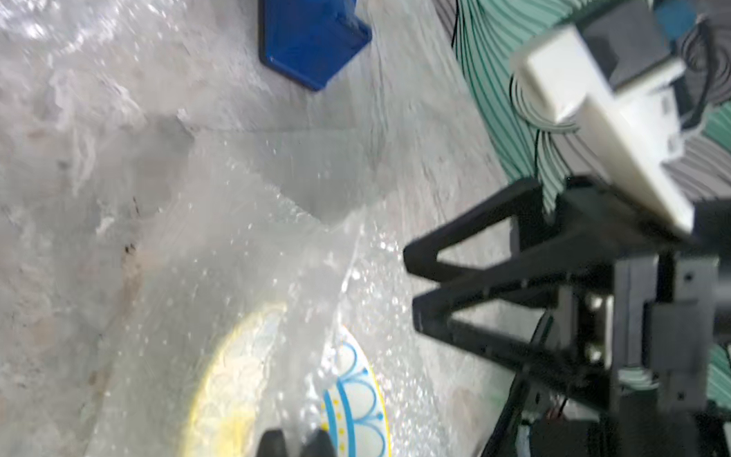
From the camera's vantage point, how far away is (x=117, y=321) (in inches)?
8.27

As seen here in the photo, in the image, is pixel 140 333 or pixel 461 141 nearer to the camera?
pixel 140 333

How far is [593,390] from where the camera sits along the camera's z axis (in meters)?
0.218

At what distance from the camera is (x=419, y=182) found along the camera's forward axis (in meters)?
0.477

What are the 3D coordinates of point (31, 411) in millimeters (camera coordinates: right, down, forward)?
(-136, 70, 176)

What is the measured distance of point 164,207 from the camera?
0.242 meters

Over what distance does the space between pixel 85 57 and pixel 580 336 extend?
0.871 feet

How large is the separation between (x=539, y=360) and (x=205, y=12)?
0.902 ft

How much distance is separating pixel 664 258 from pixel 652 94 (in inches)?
2.37

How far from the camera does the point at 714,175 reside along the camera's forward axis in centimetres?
62.6

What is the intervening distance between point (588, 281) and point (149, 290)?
0.649 ft

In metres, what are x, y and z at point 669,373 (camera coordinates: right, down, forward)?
(0.113, 0.050, 0.205)

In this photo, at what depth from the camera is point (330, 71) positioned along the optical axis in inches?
13.64

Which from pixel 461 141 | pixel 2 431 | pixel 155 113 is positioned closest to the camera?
pixel 2 431

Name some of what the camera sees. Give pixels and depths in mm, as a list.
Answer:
- bowl (355, 441): 256 mm

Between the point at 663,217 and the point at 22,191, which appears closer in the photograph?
the point at 22,191

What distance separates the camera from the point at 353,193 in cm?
38.3

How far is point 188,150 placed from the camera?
261 millimetres
